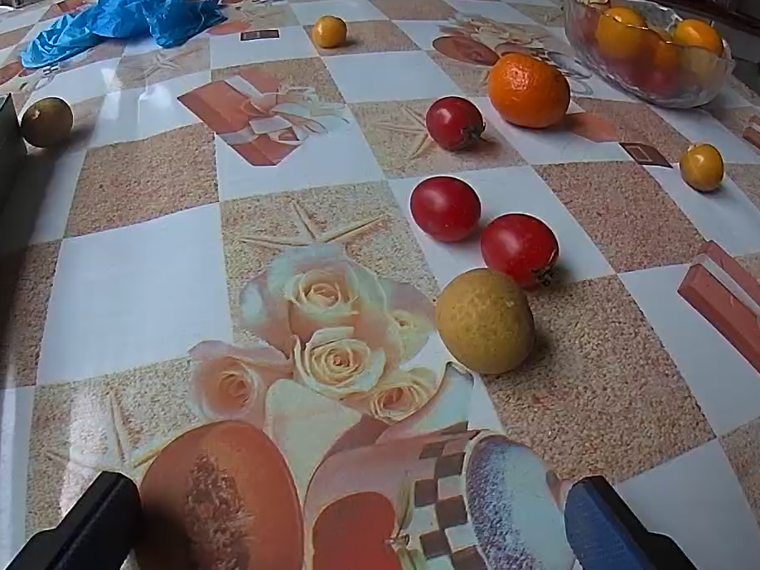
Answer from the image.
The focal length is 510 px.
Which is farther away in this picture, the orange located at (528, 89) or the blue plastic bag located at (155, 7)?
The blue plastic bag
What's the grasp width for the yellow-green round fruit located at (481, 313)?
About 2.3 centimetres
